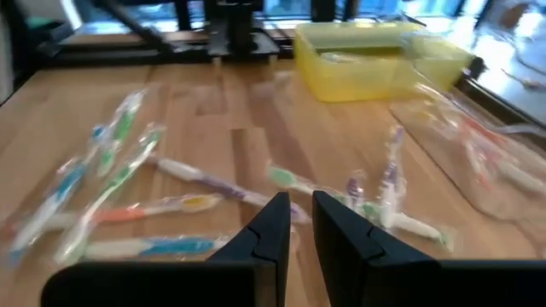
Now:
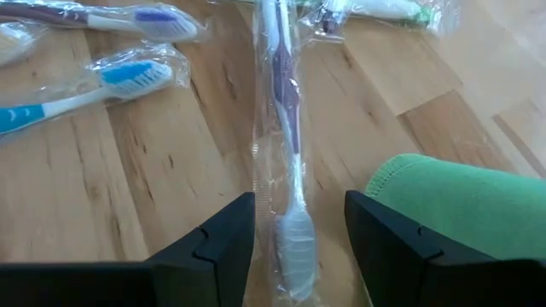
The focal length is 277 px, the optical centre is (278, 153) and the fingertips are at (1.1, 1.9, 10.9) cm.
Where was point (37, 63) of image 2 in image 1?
[212, 215]
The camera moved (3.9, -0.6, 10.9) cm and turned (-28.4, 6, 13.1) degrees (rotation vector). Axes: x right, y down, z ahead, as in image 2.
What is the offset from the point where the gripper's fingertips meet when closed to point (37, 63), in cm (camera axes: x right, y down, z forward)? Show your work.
In image 1: (212, 215)
Lens distortion: small
Corrected for the turn = (212, 215) rotated by (28.4, -6, -13.1) degrees = (180, 93)
Shift in x = 180 - 37 = 143 px
Pixels from centre = 180 - 278 = -98 px
Depth = (focal length * move right - pixels from centre * move ahead) / shift = (277 * 3.9 - (-98) * 10.9) / 143 = (1080.3 - (-1068.2)) / 143 = 2148.5 / 143 = 15.0 cm
Right of the camera ≈ -13.2 cm
Down from the camera ≈ -4.9 cm
Offset = (right, down, depth) - fingertips = (-13.2, -4.9, 15.0) - (1.1, 1.9, 10.9) = (-14.3, -6.8, 4.1) cm
Between the fingers? no
